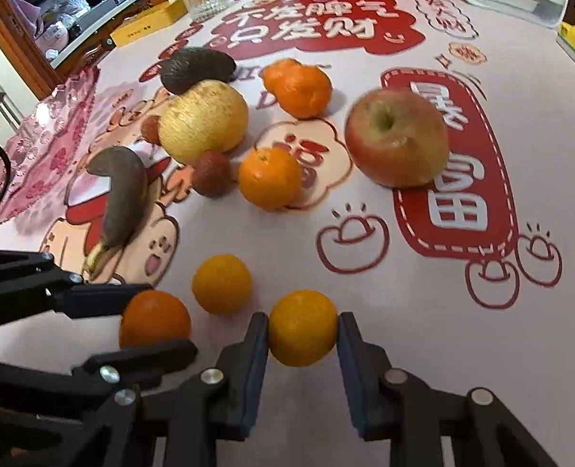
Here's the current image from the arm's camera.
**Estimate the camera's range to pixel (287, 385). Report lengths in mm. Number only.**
143

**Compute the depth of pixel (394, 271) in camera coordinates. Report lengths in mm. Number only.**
159

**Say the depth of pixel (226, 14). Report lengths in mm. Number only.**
436

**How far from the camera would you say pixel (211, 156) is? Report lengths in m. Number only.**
0.197

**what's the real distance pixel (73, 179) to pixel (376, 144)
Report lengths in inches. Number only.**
13.3

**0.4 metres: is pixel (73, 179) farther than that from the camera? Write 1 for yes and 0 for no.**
0

